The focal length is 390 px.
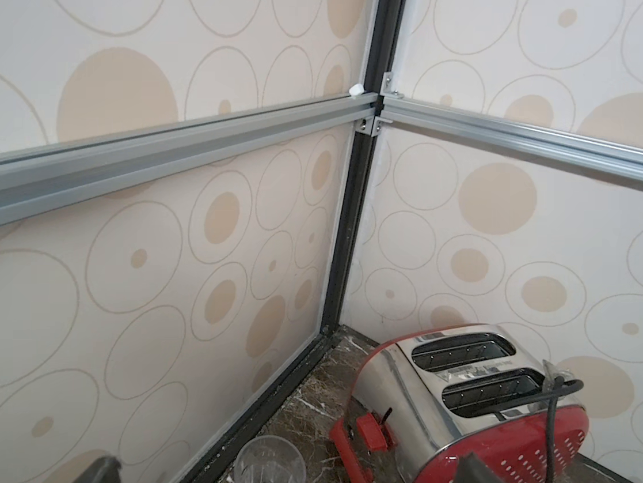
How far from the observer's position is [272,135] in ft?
1.363

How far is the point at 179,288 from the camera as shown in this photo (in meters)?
0.409

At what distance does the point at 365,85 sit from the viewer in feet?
2.047

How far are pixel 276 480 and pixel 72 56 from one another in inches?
18.78

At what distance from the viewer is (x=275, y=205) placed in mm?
526

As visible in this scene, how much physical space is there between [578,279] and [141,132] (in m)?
0.613

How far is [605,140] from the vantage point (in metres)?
0.528

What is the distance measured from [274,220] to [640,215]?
0.476m

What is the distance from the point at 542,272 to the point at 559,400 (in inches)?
8.38

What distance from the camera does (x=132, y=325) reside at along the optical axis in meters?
0.365

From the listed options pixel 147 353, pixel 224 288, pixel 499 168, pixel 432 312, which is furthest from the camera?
pixel 432 312

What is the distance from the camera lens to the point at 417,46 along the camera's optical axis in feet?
1.979

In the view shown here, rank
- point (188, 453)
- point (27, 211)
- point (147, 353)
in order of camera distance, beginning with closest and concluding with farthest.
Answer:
point (27, 211), point (147, 353), point (188, 453)

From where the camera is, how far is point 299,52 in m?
0.461

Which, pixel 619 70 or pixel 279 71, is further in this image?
pixel 619 70

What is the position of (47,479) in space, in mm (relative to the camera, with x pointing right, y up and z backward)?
(-259, -210, -332)

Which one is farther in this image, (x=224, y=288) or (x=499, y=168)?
(x=499, y=168)

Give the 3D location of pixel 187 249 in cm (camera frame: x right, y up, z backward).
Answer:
(-14.5, -0.9, -40.0)

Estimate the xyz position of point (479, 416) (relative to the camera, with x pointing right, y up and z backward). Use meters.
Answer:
(0.164, -0.174, -0.421)

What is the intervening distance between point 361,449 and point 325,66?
1.545 feet

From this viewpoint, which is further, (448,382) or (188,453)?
(188,453)

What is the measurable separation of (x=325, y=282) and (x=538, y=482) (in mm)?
448

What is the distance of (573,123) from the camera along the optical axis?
1.781 ft
